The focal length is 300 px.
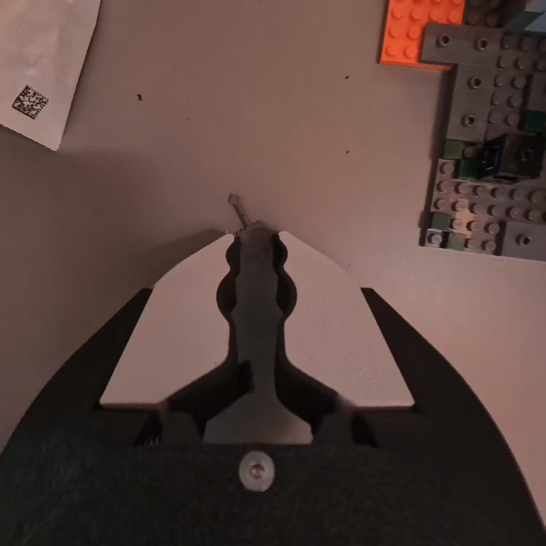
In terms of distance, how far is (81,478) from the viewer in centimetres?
4.9

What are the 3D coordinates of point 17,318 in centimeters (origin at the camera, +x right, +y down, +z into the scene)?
(-13.1, 2.3, 14.9)

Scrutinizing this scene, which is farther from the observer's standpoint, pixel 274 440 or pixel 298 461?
pixel 274 440

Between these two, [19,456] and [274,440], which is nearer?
[19,456]

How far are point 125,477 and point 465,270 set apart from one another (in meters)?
0.16

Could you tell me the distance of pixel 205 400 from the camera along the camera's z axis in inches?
2.75

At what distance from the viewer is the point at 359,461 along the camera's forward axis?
5.3cm

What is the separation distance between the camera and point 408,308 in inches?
5.94

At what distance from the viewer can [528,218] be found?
14.2cm

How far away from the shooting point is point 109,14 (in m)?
0.13

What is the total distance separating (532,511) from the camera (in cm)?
5.3

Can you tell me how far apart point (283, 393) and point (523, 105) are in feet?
0.53

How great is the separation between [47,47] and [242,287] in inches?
5.02

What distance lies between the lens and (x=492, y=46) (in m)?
0.13

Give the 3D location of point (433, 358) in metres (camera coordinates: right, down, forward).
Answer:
(0.038, 0.020, 0.076)

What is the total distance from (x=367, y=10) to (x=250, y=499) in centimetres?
18.3

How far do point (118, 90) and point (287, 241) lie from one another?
0.11 m

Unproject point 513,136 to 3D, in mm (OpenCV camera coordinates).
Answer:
(95, -55, 123)

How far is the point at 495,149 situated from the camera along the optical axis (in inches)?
5.18

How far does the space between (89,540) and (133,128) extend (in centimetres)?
15.0
